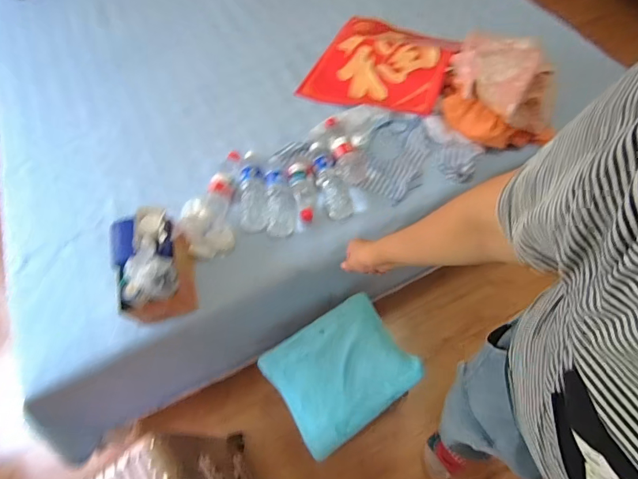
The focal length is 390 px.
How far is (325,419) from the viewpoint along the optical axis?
0.926 m

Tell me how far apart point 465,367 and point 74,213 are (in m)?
1.018

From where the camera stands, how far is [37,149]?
1.178m

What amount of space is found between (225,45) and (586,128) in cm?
129.9

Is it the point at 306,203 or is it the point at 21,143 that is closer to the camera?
the point at 306,203

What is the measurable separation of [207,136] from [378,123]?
19.71 inches

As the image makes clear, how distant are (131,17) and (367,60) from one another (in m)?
0.915

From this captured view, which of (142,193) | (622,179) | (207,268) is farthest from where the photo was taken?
(142,193)

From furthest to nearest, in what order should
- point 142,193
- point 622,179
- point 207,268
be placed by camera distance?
1. point 142,193
2. point 207,268
3. point 622,179

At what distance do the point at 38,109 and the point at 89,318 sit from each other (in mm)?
868

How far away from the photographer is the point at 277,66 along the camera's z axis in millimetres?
1258

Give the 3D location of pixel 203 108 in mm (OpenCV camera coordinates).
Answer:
(-358, -403, 1190)

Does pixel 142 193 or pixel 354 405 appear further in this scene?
pixel 142 193

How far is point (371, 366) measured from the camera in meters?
0.964

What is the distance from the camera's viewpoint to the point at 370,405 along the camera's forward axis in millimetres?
934

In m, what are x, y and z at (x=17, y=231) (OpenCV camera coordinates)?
(-0.809, -0.022, 1.013)

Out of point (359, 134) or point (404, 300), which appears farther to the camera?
point (404, 300)

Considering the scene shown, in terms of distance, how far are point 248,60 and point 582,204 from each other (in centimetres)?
124.7

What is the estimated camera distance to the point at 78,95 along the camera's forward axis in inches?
50.09

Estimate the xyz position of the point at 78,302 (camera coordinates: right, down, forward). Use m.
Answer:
(-0.566, 0.147, 0.889)

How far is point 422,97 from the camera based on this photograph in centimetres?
106.5

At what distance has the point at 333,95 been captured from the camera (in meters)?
1.172

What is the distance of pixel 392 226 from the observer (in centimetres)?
97.0
